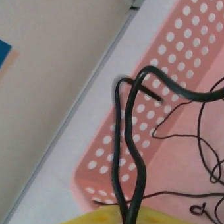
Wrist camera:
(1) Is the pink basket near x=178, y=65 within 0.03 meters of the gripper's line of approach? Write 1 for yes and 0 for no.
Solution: 0
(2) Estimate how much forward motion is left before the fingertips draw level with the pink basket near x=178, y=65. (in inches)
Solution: 7.8 inches
